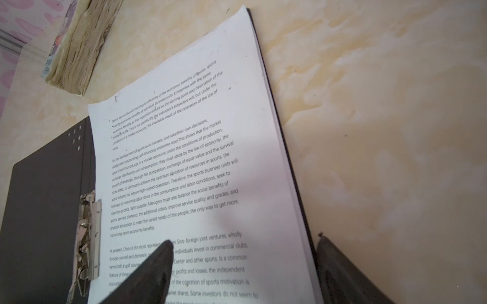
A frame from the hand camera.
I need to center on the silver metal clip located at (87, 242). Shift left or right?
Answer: Left.
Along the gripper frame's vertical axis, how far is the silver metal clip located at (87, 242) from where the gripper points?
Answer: 7.6 cm down.
